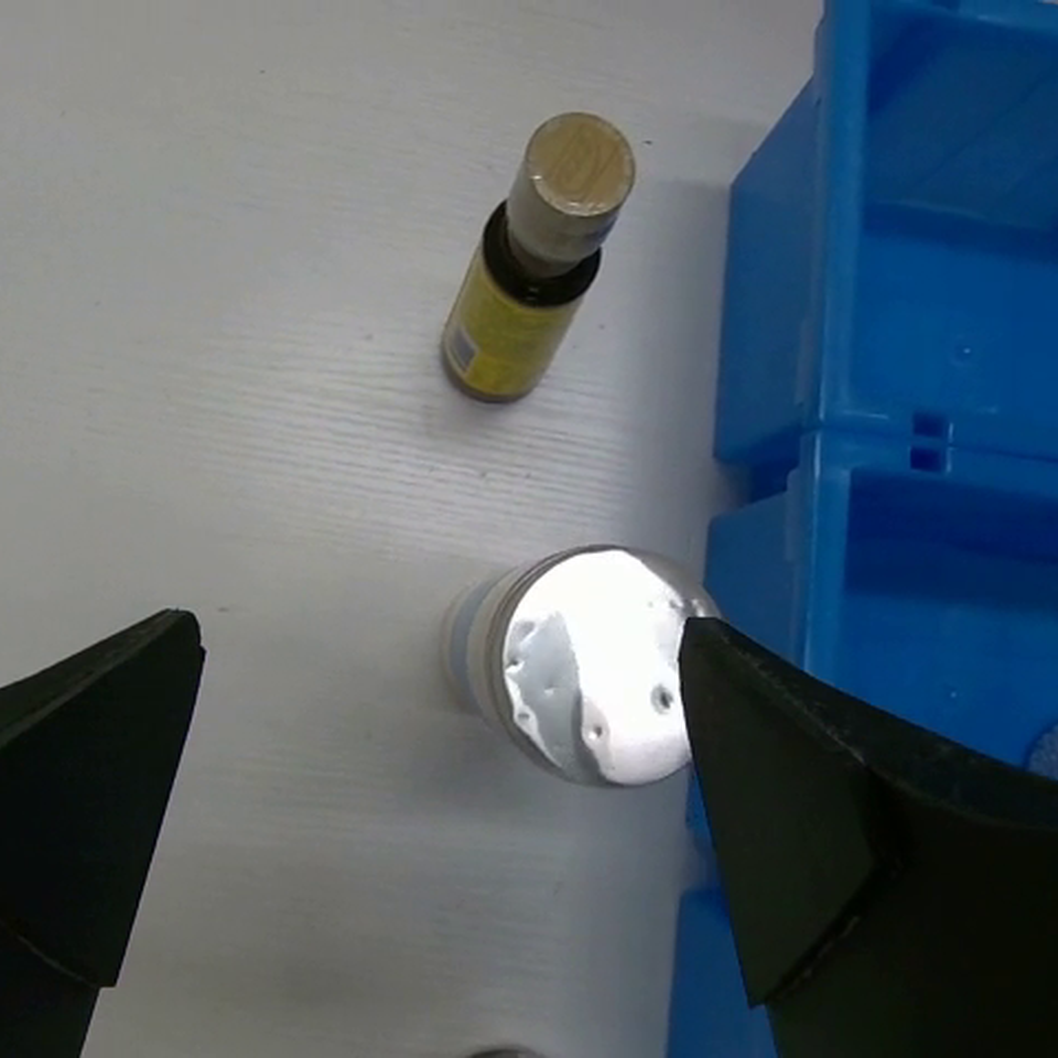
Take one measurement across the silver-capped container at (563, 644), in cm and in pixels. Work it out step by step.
Actual span ≈ 5.3 cm
Edges: (551, 770), (594, 547)
Span in pixels = √((594 − 551)² + (770 − 547)²) = 227 px
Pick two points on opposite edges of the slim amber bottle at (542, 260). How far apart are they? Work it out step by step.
Actual span ≈ 3.4 cm
Edges: (485, 232), (589, 284)
Span in pixels = √((589 − 485)² + (284 − 232)²) = 116 px
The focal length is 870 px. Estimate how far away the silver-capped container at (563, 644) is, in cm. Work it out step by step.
Distance = focal length × actual span ÷ span in pixels = 870 × 5.3 ÷ 227 = 20.3 cm
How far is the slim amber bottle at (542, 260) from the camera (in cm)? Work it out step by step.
Distance = focal length × actual span ÷ span in pixels = 870 × 3.4 ÷ 116 = 25.5 cm
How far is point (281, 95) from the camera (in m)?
0.36
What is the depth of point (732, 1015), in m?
0.29
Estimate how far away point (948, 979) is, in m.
0.07
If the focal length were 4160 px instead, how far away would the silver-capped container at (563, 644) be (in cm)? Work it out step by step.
Distance = focal length × actual span ÷ span in pixels = 4160 × 5.3 ÷ 227 = 97.1 cm
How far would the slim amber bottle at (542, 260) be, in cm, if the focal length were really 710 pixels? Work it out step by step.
Distance = focal length × actual span ÷ span in pixels = 710 × 3.4 ÷ 116 = 20.8 cm
